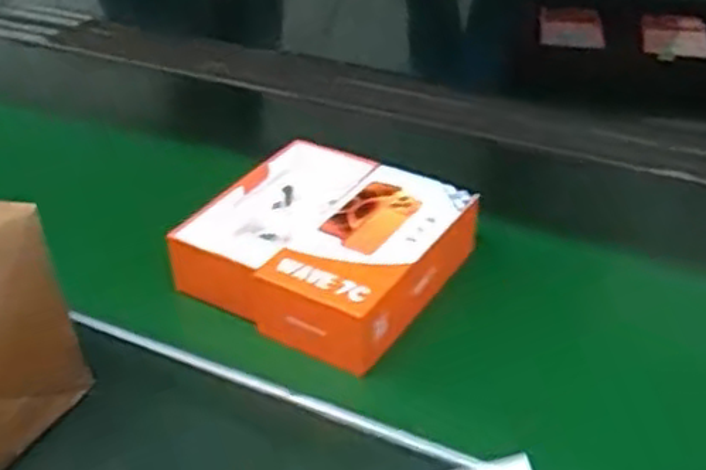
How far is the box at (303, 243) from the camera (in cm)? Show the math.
Opposite edges: (173, 282), (478, 197)
Real size ≈ 25.2 cm
Size in pixels = √((478 − 173)² + (282 − 197)²) = 317 px
Focal length ≈ 860 px
Depth = focal length × real size ÷ size in pixels = 860 × 25.2 ÷ 317 = 68.4 cm
